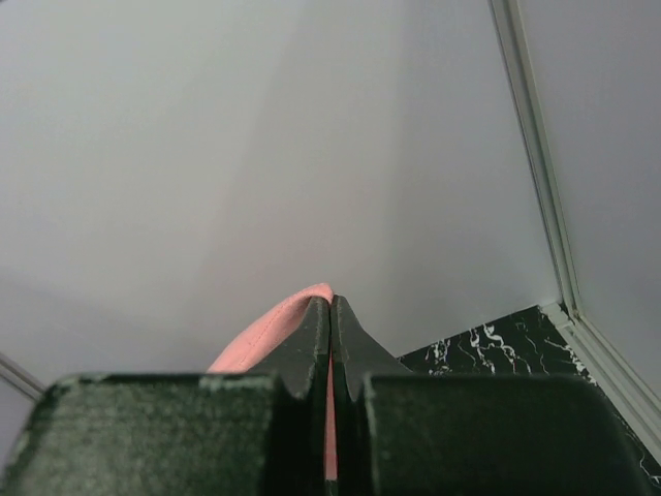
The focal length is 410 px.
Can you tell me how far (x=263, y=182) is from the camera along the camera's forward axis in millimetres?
719

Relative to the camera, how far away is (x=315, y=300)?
13.7 centimetres

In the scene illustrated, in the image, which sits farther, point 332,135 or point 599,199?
point 332,135

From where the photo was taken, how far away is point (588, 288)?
2.518ft

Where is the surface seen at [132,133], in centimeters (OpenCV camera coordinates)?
(-33.5, -19.6, 66.6)

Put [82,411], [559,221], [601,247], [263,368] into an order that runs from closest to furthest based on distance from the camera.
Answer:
[82,411], [263,368], [601,247], [559,221]

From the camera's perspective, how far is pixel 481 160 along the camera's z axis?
0.715 metres

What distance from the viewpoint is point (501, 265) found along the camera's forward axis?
838 mm

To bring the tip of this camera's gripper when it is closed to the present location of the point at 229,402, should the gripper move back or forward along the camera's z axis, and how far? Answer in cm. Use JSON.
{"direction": "back", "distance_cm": 11.6}

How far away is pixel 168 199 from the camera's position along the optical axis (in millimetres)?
727

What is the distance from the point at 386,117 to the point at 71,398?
27.10 inches

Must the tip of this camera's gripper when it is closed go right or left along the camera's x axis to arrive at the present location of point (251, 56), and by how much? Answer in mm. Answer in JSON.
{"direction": "left", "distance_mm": 125}

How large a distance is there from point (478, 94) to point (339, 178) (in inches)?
10.52

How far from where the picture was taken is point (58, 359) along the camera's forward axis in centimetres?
90.9

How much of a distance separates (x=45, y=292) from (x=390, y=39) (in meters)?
0.812

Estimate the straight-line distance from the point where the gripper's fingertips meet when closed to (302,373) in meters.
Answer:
0.071

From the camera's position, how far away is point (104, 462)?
0.030 metres

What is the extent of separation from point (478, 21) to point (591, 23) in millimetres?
188

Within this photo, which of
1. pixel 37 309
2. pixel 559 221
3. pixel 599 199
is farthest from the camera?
pixel 37 309

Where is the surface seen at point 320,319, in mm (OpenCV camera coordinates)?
(-4, 19, 116)

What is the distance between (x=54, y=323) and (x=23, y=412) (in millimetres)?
247

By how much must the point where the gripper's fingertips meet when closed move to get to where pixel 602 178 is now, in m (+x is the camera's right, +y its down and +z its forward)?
(0.373, -0.122, 0.405)

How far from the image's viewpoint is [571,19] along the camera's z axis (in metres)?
0.478

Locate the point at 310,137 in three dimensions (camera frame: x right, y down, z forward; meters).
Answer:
(-0.041, -0.193, 0.682)

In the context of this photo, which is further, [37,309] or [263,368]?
[37,309]

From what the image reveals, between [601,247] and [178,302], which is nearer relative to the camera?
[601,247]

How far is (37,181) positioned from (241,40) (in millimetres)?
435
